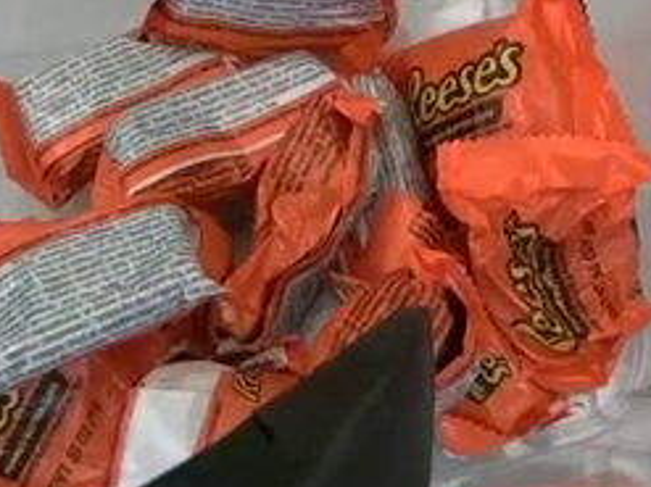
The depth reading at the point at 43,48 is 27.9cm.
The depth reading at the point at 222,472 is 6.9cm.
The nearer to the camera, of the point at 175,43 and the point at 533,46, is the point at 533,46.
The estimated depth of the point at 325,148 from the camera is 21.6cm.
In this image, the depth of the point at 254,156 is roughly 22.6cm.
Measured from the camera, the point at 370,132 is 21.7cm away.
